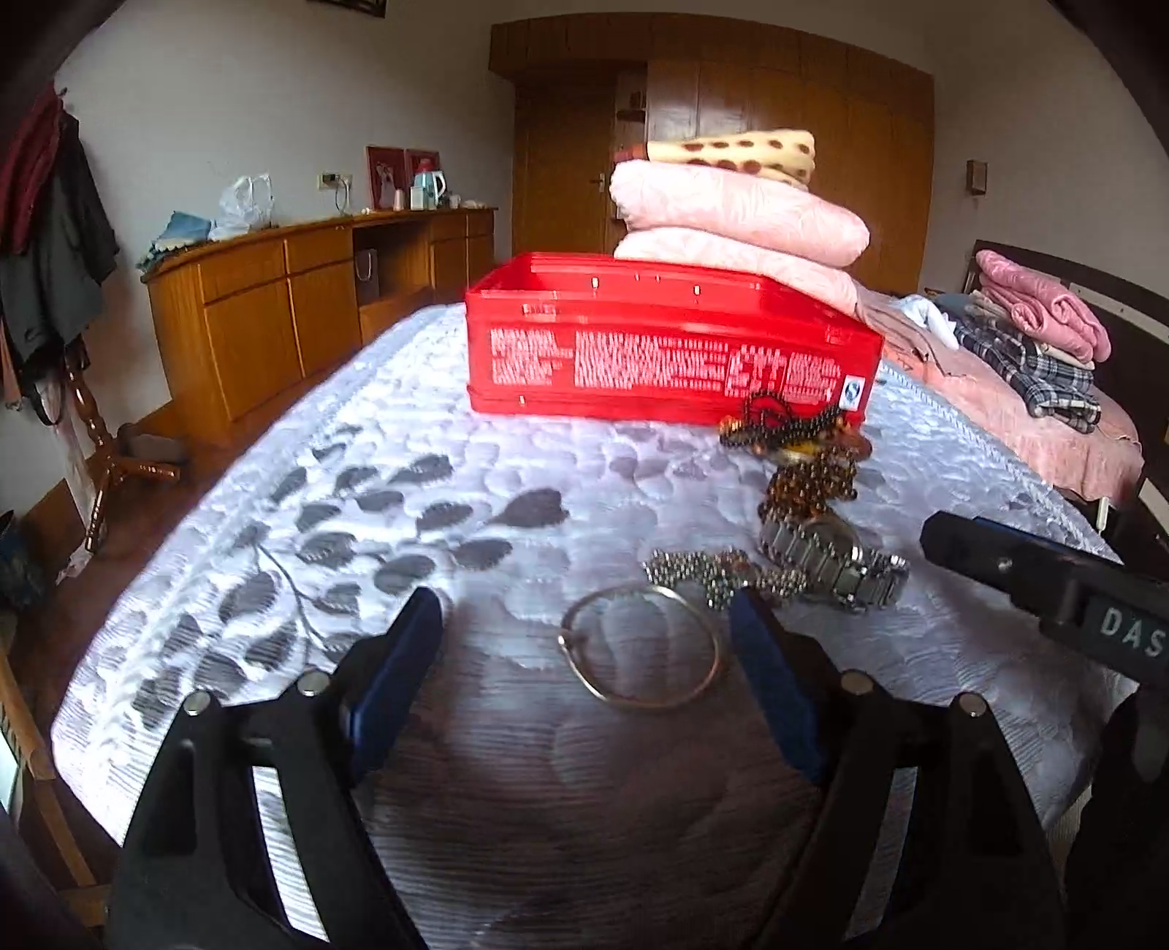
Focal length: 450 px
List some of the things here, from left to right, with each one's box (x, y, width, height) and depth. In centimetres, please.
1. wooden cabinet: [205, 281, 96, 140]; 115.1 cm
2. wooden cabinet: [289, 261, 72, 116]; 145.1 cm
3. red picture frame: [366, 145, 48, 65]; 201.0 cm
4. red plastic box: [466, 254, 417, 171]; 21.6 cm
5. folded pink blanket: [610, 161, 260, 106]; 84.5 cm
6. folded pink blanket: [614, 227, 243, 89]; 90.7 cm
7. silver chain necklace: [643, 549, 164, 62]; 13.6 cm
8. silver wristwatch: [760, 514, 148, 95]; 12.6 cm

